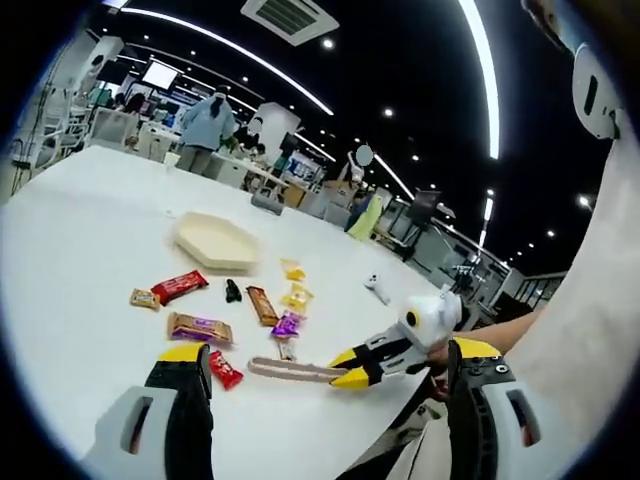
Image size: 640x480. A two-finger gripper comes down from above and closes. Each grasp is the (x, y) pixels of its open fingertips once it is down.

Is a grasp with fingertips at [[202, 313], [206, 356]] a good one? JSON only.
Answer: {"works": true}

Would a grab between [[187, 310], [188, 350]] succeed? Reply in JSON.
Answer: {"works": true}

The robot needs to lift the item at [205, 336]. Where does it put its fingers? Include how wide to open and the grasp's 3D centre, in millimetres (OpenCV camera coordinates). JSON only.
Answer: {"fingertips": [[197, 349], [202, 317]], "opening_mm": 56, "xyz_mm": [-156, 106, 211]}

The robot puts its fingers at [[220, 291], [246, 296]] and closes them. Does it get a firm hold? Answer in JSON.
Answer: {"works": true}

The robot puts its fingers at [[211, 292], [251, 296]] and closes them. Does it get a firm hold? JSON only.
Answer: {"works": false, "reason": "blocked"}

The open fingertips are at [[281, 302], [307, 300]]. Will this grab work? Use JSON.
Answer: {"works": false, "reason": "finger_hits_object"}

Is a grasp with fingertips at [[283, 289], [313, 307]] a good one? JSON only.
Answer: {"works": true}

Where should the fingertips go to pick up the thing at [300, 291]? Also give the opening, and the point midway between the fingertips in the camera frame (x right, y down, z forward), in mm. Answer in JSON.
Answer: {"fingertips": [[285, 292], [310, 307]], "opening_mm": 59, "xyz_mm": [-58, 108, 413]}

